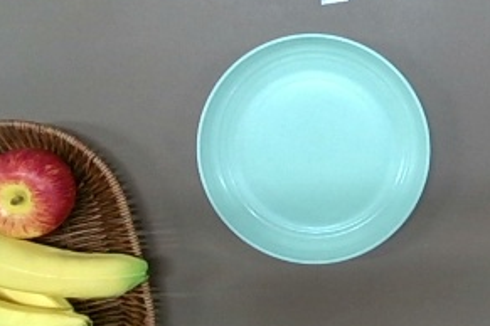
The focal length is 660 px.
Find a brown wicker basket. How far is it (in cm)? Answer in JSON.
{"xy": [103, 224], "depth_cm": 58.7}
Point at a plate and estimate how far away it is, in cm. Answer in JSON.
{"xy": [312, 126], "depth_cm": 57.2}
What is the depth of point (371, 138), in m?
0.57
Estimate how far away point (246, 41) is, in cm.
57.1
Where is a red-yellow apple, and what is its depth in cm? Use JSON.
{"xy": [27, 187], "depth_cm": 52.5}
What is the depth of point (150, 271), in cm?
60.1
